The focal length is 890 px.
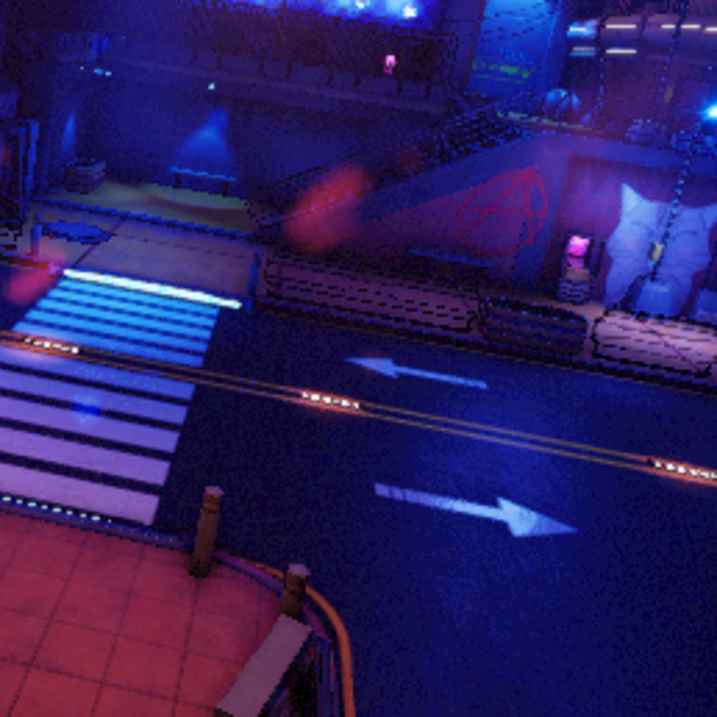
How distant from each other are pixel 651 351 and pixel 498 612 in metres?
14.0

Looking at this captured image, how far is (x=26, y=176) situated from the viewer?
24.0 metres

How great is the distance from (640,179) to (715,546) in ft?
48.9

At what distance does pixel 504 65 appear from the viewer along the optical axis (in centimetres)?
4443

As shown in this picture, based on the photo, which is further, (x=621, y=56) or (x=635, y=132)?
(x=621, y=56)

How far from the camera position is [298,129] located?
32.1 m

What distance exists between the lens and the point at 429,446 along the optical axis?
1600 centimetres

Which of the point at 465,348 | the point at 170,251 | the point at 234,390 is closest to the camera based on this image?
the point at 234,390

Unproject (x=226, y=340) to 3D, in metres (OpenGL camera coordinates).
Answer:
(-2.84, 0.41, -18.67)

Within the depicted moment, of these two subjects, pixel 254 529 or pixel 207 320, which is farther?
pixel 207 320

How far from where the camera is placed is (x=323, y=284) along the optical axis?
2384 centimetres

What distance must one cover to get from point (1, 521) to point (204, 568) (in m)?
2.50

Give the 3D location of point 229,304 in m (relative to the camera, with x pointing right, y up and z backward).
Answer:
(-3.11, 1.31, -20.81)

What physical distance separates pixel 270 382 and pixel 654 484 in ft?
21.7

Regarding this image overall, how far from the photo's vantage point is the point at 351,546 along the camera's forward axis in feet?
40.4

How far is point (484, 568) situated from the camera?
41.7 ft

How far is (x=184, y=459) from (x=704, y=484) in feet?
30.0

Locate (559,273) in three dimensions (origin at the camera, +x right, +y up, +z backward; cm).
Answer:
(556, 263, -2768)

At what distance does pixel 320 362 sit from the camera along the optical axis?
1870 cm

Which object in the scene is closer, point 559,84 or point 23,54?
point 23,54

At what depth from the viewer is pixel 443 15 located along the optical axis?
122 feet

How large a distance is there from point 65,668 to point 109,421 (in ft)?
19.3

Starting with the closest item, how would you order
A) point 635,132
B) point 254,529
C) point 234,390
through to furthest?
1. point 254,529
2. point 234,390
3. point 635,132
